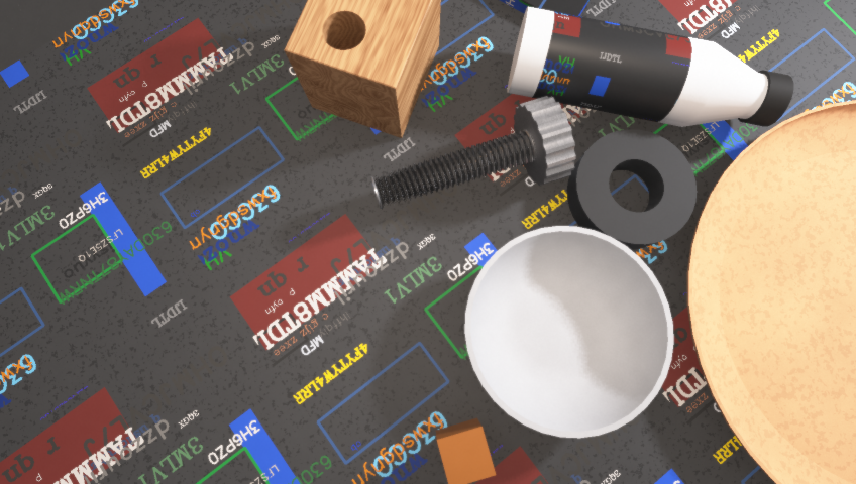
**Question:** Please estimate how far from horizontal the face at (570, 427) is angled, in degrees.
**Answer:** 65°

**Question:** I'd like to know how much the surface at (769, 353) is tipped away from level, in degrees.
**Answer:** 0°

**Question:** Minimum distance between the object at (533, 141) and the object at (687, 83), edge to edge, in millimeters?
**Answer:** 4 mm

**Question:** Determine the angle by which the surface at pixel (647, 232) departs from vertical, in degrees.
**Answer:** 90°

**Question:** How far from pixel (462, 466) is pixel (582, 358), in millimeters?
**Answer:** 90 mm

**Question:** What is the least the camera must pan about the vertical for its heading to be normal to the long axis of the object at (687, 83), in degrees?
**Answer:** 12°

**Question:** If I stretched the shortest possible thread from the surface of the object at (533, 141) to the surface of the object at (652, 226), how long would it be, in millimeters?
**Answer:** 5 mm

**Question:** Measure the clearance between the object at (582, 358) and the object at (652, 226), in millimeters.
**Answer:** 8 mm

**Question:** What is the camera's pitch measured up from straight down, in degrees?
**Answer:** 11°

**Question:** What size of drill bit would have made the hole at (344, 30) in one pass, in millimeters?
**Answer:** 23 mm

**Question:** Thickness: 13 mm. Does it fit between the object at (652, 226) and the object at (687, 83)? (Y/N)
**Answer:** N

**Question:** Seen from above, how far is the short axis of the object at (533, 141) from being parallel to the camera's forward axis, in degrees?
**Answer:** 18°

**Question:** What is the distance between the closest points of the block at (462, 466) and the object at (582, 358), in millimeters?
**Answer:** 15 mm

